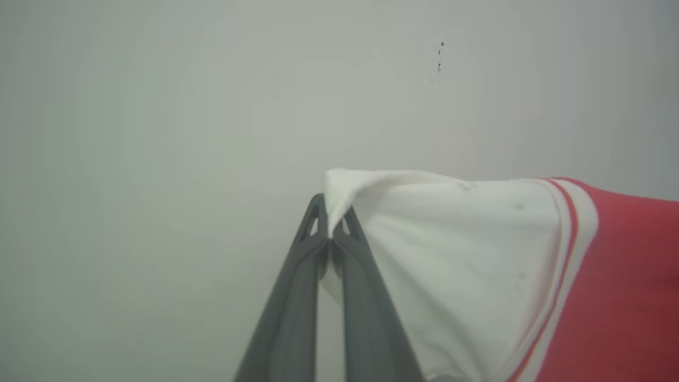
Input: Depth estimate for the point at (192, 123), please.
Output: Roughly 40.8 centimetres
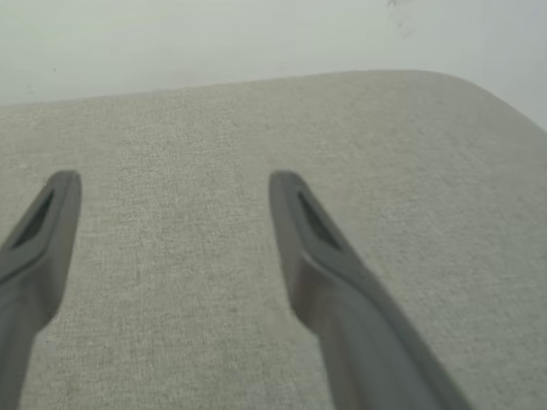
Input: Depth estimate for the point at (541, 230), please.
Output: Roughly 30.2 centimetres
